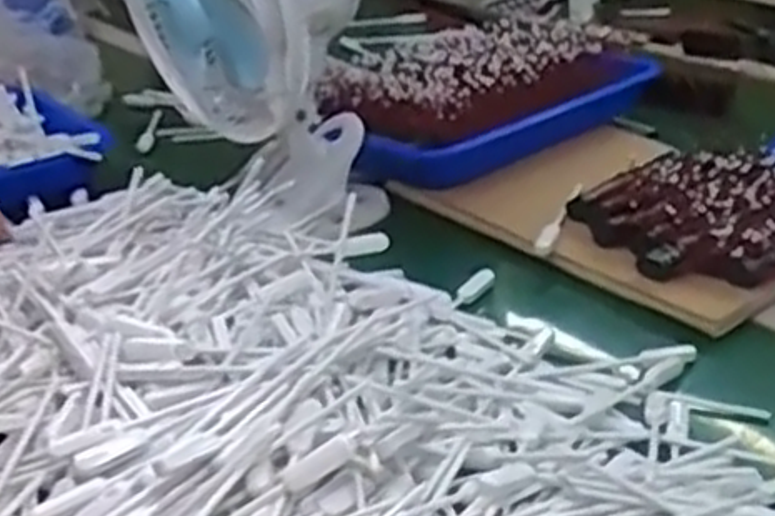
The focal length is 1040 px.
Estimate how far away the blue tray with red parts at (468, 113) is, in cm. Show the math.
Edges: (320, 111), (655, 61)
Actual span ~ 36.5 cm
Span in pixels = sqrt((655 - 320)**2 + (111 - 61)**2) = 339 px
Distance = focal length * actual span / span in pixels = 1040 * 36.5 / 339 = 112.0 cm
